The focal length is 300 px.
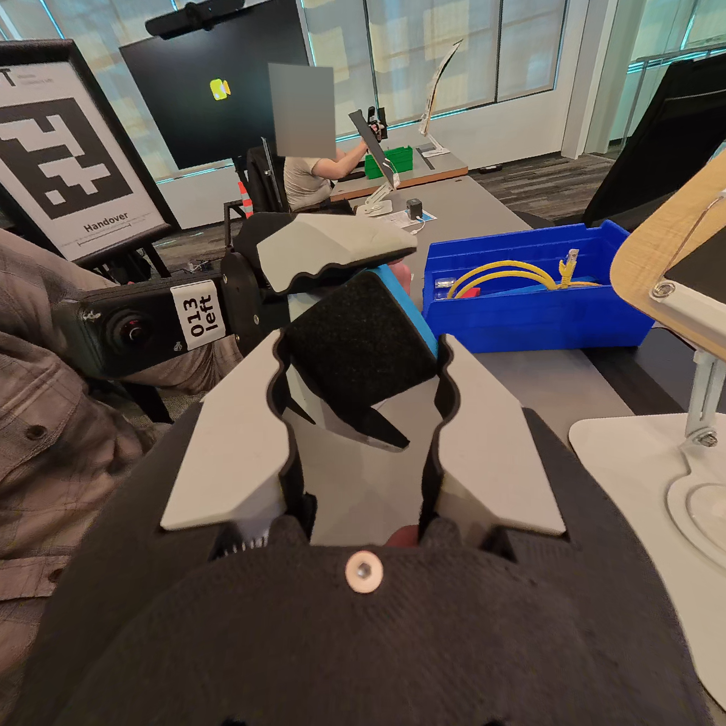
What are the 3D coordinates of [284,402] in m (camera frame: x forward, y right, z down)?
(0.106, -0.027, 0.014)

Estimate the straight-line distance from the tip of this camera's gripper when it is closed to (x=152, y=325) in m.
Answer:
0.12

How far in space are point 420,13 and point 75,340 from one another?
17.435 feet

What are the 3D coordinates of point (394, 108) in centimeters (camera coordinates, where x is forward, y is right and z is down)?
(405.5, 42.0, -338.5)

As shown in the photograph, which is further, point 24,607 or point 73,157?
point 73,157

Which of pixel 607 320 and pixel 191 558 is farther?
pixel 607 320

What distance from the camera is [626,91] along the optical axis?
3576 millimetres

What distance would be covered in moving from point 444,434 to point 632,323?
0.44m

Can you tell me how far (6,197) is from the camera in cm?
49.3

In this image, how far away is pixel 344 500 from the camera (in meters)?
0.32

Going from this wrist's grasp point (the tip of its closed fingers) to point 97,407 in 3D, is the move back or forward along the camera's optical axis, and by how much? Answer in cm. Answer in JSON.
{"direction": "forward", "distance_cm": 19.2}

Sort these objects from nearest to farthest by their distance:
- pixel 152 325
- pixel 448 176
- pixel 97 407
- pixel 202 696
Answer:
1. pixel 202 696
2. pixel 152 325
3. pixel 97 407
4. pixel 448 176

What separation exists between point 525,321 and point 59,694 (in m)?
0.45

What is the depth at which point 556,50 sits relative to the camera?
366.7 cm

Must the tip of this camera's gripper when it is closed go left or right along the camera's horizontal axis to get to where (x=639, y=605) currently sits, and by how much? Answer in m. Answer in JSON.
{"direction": "right", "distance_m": 0.044}

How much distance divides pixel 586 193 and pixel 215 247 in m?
4.26

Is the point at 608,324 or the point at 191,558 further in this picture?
the point at 608,324

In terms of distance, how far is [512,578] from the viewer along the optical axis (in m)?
0.05

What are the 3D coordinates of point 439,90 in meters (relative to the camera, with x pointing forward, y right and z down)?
(3.923, 0.981, -3.504)

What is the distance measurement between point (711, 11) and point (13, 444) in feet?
21.03

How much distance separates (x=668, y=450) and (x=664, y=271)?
182mm

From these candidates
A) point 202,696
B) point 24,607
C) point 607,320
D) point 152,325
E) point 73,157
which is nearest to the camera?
point 202,696

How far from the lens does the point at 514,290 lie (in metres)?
0.51

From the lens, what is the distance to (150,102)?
2.98m

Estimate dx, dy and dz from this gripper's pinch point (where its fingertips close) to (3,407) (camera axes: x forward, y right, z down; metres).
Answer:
(0.092, -0.288, 0.051)

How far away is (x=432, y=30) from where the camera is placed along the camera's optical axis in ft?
11.82

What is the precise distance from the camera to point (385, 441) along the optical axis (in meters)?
0.14
